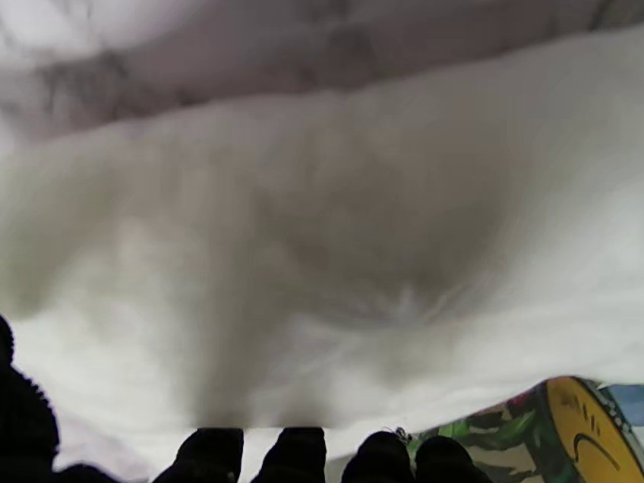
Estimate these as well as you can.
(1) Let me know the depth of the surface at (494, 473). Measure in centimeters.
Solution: 70.2 cm
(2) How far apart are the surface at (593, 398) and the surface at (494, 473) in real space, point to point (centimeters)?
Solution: 20.8 cm
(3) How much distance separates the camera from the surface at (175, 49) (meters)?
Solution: 0.138 m
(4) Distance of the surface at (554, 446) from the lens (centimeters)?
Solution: 70.9 cm
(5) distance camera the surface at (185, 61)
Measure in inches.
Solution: 5.6 in
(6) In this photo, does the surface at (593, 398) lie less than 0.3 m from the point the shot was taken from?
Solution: no
